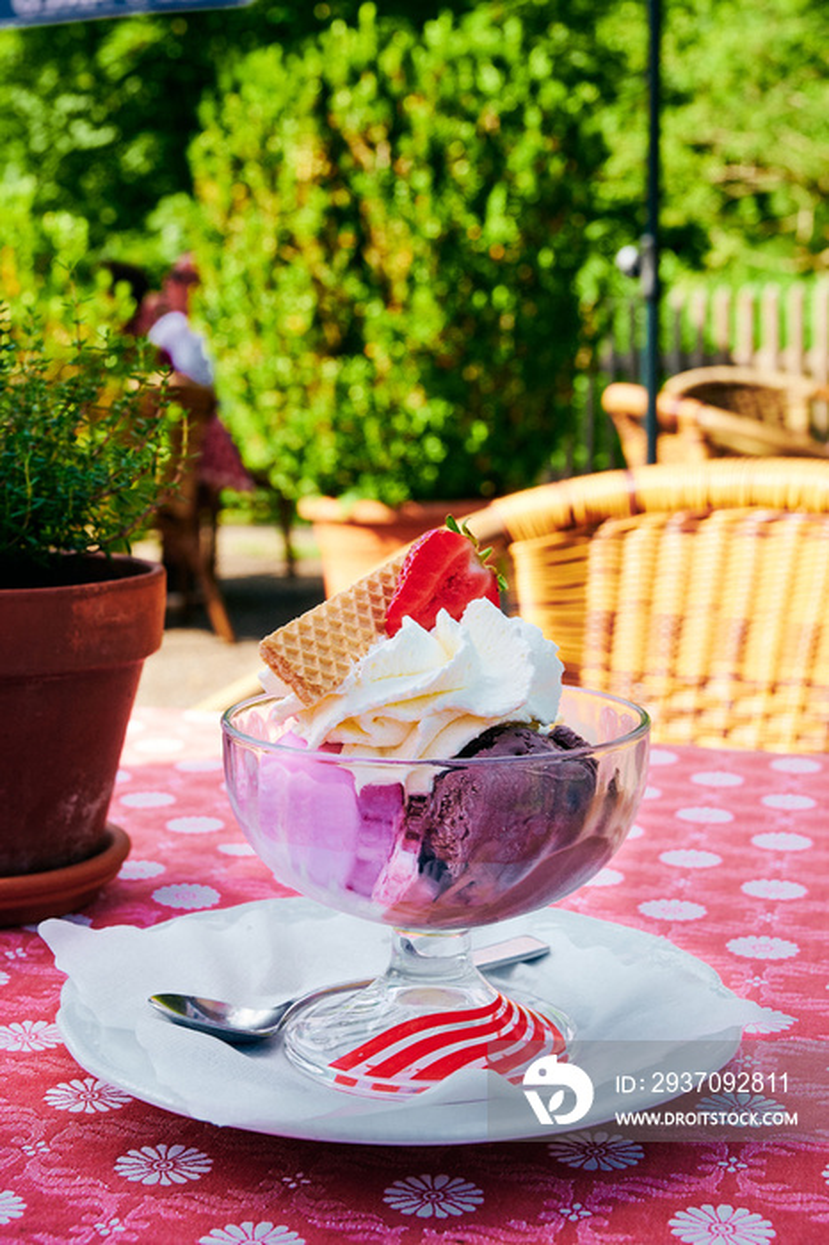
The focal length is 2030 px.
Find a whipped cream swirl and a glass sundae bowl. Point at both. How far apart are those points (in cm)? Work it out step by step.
Whipped cream swirl: at (434, 692), depth ≈ 53.3 cm
Glass sundae bowl: at (436, 875), depth ≈ 49.7 cm
Gap in the image plane ≈ 4.4 cm
Depth gap = 53.3 - 49.7 = 3.6 cm
Total distance = √(gap in the image plane² + depth gap²) = √(4.4² + 3.6²) = 5.7 cm
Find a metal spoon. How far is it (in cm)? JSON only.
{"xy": [276, 1016], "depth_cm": 52.4}
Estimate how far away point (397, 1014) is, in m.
0.52
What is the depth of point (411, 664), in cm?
54.2
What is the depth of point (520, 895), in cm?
50.9
